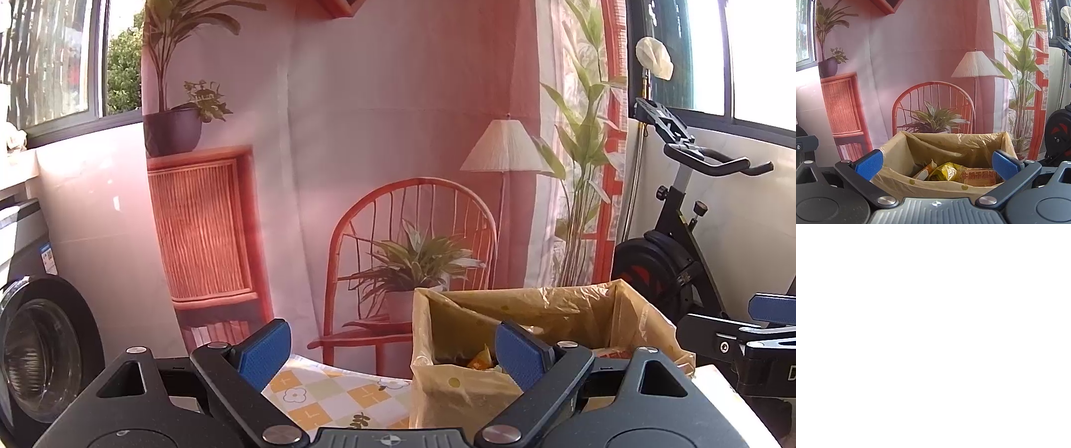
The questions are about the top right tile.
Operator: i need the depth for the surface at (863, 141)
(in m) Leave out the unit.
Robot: 0.764
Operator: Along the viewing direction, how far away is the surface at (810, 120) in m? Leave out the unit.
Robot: 1.010
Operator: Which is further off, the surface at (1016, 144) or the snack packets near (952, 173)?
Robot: surface at (1016, 144)
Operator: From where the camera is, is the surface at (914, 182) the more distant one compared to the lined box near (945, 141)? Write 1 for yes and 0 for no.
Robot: 0
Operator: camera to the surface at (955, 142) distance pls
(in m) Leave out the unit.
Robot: 0.429
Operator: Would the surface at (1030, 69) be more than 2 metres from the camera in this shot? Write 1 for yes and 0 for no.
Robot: 0
